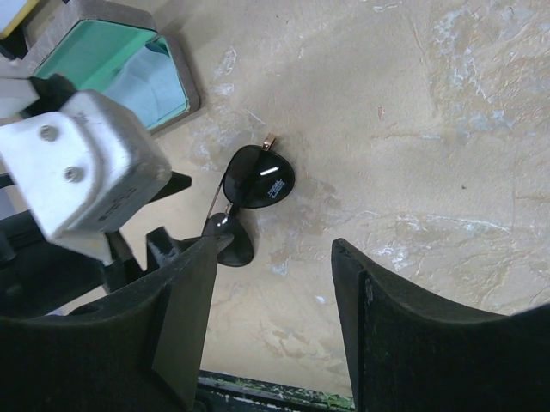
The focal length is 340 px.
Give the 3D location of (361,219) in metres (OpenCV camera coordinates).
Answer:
(0.062, 0.007, 0.261)

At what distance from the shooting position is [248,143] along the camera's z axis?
29.4cm

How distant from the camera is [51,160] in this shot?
117 millimetres

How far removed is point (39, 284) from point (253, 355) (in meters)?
0.268

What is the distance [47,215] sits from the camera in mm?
118

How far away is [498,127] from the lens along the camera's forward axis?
0.197m

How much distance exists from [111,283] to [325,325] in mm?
201

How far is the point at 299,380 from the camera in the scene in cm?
35.8

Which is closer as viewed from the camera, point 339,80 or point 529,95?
point 529,95

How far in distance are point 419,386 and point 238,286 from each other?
31.2 centimetres

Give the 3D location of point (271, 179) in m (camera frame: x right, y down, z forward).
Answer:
(-0.007, -0.025, 0.276)

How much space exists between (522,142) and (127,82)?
0.328 m

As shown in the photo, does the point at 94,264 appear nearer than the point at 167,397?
No

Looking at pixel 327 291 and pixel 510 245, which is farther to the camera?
pixel 327 291

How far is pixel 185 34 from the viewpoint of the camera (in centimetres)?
29.1

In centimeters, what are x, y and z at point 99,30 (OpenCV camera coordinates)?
(-13.8, -13.7, 25.3)

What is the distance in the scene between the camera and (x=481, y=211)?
0.216 m

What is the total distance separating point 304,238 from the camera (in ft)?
0.968

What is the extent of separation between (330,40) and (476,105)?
103 millimetres

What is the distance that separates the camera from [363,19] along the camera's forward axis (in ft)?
0.706

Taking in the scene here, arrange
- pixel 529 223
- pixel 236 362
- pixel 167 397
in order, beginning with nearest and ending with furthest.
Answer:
pixel 167 397, pixel 529 223, pixel 236 362

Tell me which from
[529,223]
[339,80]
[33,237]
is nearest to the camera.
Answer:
[33,237]

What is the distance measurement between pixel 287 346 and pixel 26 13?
0.450m
